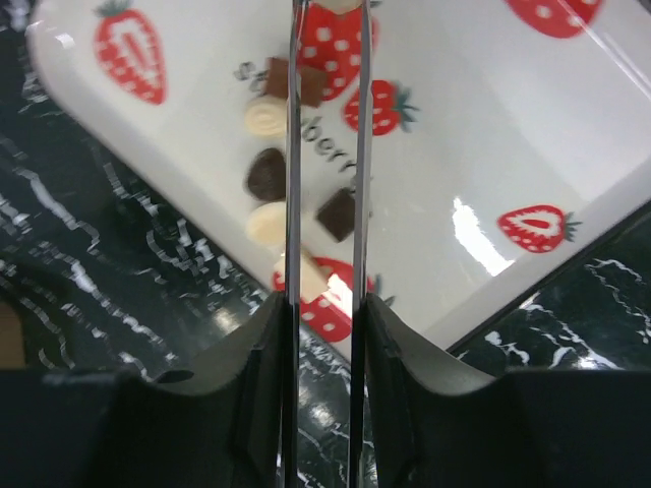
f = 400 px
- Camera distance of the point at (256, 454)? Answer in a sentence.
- I'd estimate 74 millimetres.
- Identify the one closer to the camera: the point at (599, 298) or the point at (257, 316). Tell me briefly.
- The point at (257, 316), it seems.
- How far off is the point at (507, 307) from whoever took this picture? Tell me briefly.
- Approximately 255 millimetres.
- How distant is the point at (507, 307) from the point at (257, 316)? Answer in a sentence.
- It's about 196 millimetres.
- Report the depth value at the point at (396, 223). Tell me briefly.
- 260 millimetres or so.
